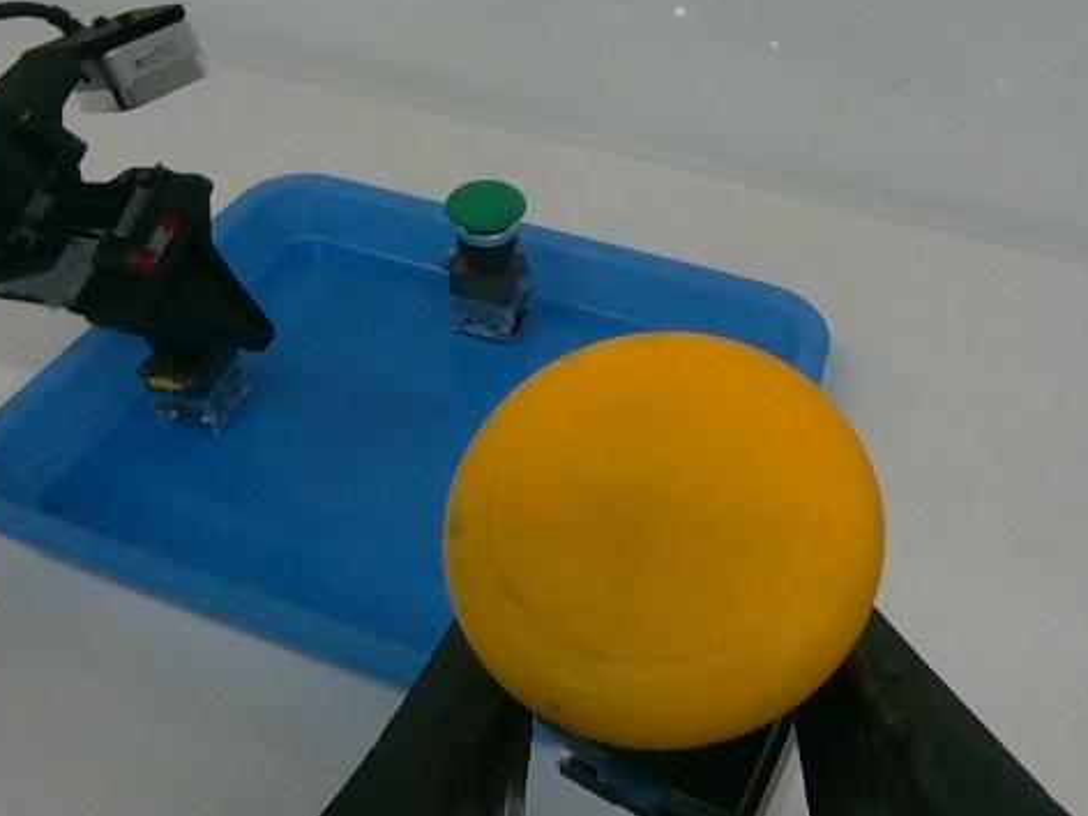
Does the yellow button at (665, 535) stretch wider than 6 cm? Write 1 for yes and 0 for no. 0
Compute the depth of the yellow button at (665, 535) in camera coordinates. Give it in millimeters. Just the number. 70
